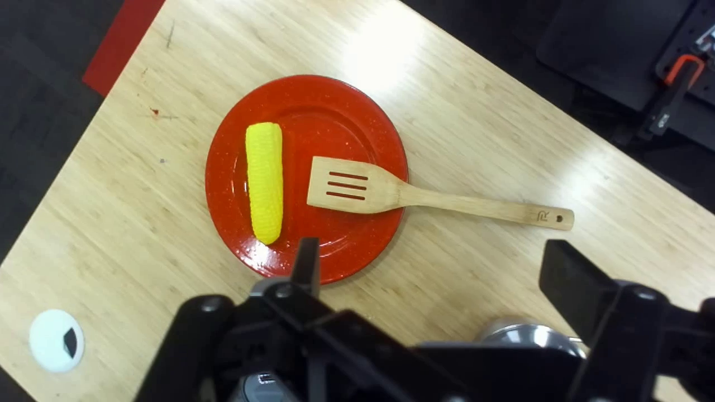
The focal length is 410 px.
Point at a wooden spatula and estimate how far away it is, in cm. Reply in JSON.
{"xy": [356, 187], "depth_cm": 47.5}
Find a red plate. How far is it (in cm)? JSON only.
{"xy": [336, 126], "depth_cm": 50.3}
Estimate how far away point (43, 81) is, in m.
1.592
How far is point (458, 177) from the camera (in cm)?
48.4
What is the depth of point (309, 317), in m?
0.102
